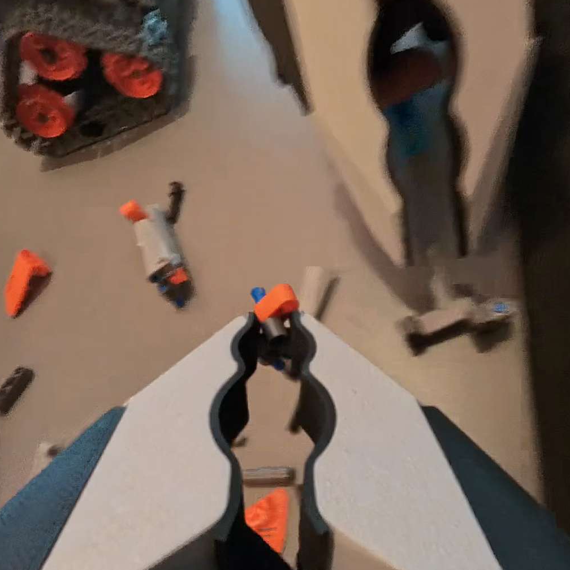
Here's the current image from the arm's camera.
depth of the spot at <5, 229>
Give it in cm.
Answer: 34.3 cm
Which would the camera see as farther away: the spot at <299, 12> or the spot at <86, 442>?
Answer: the spot at <299, 12>
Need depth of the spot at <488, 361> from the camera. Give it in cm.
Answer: 17.8 cm
